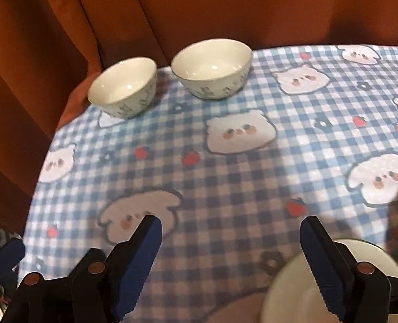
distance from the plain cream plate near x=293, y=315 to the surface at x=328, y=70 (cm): 41.2
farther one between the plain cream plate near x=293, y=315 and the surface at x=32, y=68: surface at x=32, y=68
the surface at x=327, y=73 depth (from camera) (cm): 37.5
